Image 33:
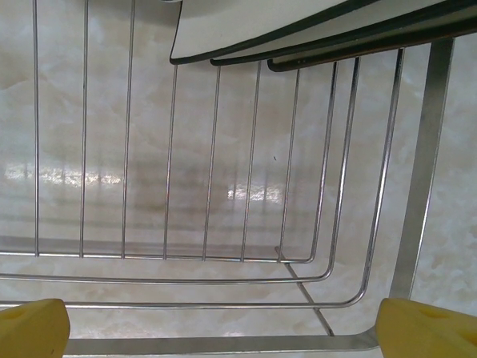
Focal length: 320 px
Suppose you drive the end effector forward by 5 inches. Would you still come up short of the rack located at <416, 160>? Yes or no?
no
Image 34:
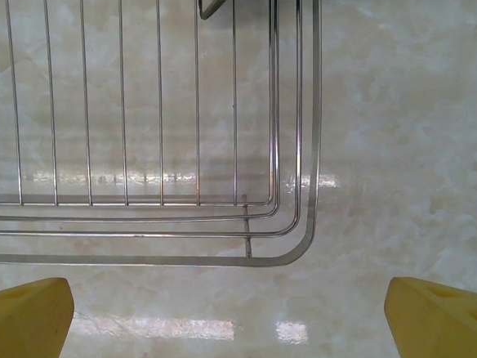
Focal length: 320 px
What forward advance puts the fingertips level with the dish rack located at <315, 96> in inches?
8.1 inches.
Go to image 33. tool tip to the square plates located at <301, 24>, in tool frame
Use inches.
It needs 1.3 inches right, 3.1 inches up and 3.1 inches forward.
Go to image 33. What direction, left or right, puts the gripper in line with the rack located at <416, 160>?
Right, judging by the image.
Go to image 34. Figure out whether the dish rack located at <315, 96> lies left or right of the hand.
That's right.
